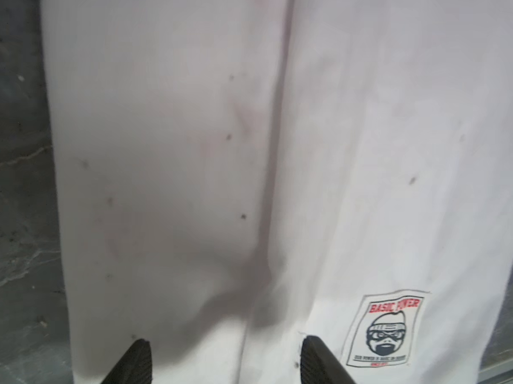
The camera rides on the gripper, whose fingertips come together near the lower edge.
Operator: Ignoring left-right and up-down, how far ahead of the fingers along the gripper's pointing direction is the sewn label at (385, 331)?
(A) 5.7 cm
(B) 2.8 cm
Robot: B
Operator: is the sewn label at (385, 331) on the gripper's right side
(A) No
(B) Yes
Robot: B
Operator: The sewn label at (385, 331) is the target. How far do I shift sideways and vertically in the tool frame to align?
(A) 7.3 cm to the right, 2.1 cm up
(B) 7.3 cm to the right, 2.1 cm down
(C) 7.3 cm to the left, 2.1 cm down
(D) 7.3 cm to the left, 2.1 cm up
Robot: B
